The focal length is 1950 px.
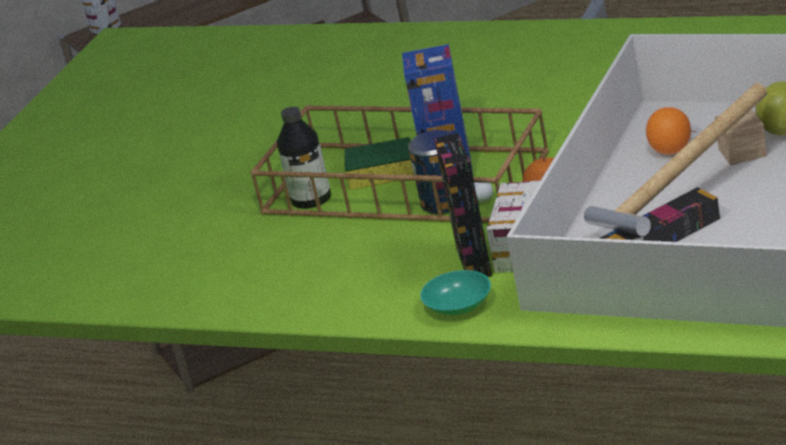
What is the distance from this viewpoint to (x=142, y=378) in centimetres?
443.2

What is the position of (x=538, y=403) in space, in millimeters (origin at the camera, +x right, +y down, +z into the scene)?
(302, 377, 4065)

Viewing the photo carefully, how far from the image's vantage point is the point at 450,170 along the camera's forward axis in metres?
2.69

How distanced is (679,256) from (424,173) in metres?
0.52

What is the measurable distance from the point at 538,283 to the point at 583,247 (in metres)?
0.10

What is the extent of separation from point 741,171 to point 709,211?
15.2cm

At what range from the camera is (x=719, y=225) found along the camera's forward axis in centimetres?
277.4

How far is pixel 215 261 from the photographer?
2.96m

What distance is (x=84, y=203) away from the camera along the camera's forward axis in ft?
10.53

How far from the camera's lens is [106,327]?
287.1 cm

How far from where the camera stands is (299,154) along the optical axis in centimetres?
300.2

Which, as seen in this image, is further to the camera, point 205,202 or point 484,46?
point 484,46

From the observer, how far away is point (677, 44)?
3.06 metres

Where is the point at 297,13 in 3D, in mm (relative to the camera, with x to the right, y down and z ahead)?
(-264, -580, 5425)

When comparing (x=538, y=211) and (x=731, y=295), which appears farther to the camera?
(x=538, y=211)

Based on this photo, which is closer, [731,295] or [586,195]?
[731,295]

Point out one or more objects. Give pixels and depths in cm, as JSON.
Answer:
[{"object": "box", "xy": [462, 204], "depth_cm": 271.4}, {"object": "hammer", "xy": [672, 170], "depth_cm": 277.9}]

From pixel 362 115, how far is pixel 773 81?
65.1 centimetres
